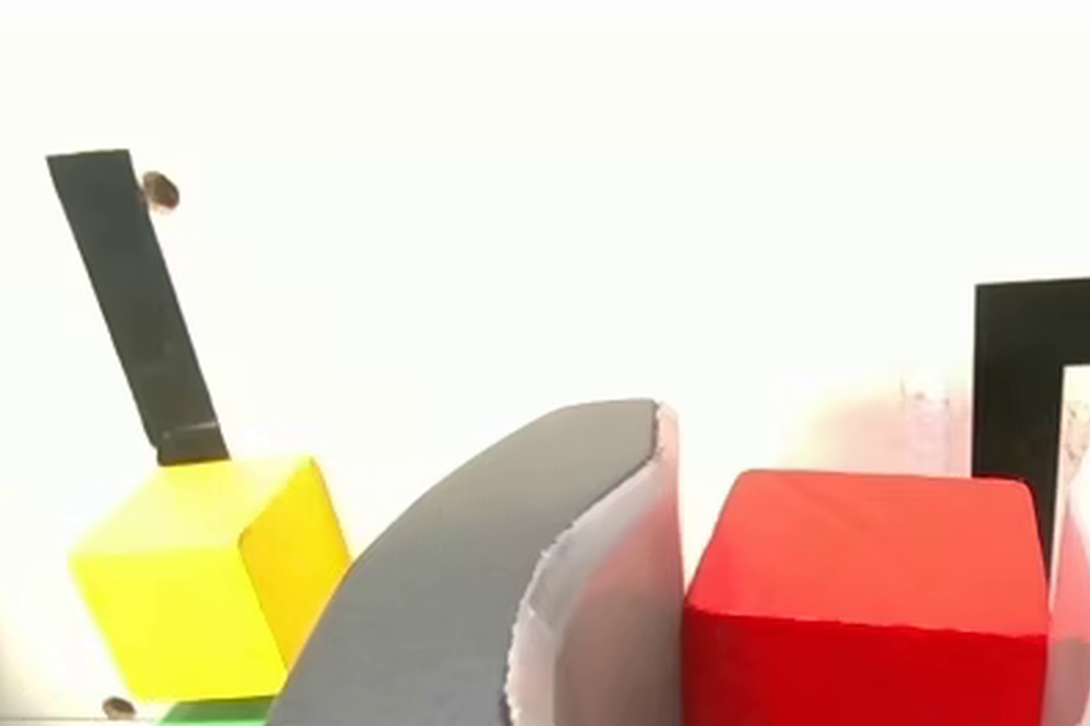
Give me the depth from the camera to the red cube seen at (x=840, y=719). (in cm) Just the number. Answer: 11.9
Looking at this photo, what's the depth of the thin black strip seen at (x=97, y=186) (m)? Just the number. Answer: 0.228
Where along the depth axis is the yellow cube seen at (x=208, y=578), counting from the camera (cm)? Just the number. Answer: 22.2
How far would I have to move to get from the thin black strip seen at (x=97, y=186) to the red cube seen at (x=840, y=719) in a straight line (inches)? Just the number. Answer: 7.9
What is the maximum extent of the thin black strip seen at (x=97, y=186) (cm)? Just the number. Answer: 7.2
